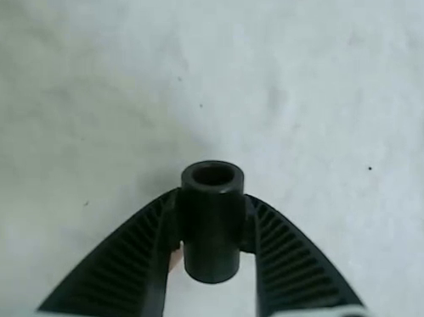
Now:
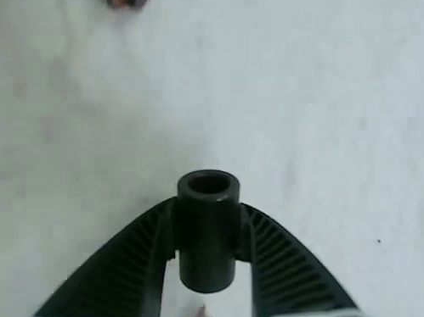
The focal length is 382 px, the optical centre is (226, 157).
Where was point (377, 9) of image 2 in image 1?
out of view
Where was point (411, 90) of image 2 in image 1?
[410, 13]
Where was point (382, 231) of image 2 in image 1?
[372, 171]
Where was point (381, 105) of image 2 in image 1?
[376, 31]
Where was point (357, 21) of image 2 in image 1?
out of view
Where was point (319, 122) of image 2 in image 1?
[305, 51]
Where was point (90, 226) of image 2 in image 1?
[56, 168]
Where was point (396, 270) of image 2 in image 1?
[384, 212]
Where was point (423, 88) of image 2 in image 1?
out of view
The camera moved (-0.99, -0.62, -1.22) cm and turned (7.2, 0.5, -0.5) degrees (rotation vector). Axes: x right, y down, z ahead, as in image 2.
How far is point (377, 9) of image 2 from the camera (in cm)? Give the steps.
Same point in image 1: out of view, so can't triangulate
Estimated depth ≈ 15.3 cm
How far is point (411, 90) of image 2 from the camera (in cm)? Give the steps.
Same point in image 1: (410, 13)
Lens distortion: small
Without the rotation = (410, 13) rotated by (-7.2, -0.5, 0.5) degrees = (400, 68)
Disparity in y = 68 - 90 = -22 px
Pixels from centre = 68 - 157 = -89 px
Depth = (focal length × move down - pixels from centre × move ahead) / disparity = (382 × (-0.62) - (-89) × (-1.22)) / (-22) = (-236.84 - 108.58) / (-22) = -345.42 / (-22) = 15.7 cm
